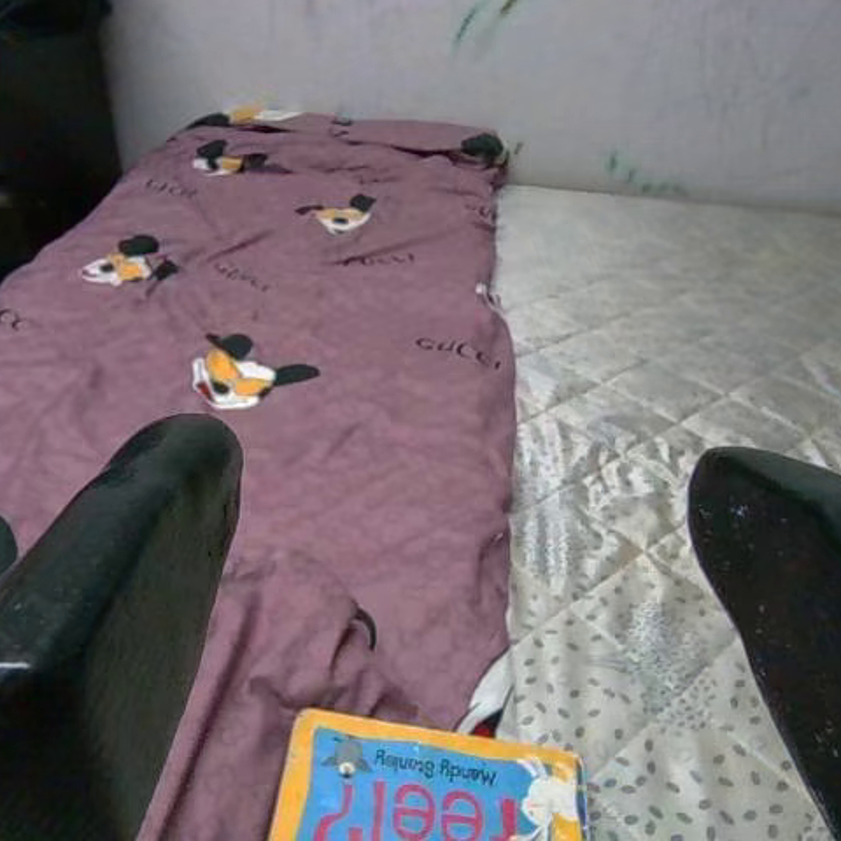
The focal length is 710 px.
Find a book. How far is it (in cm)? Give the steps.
Position in the image: (430, 799)
Edge pixels: (282, 775), (580, 775)
Apparent size = 580 - 282 = 298 px
Real size: about 16.5 cm
Depth = focal length * real size / apparent size = 710 * 16.5 / 298 = 39.3 cm
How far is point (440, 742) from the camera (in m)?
0.403
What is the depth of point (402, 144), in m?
1.264
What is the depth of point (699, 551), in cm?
10.0
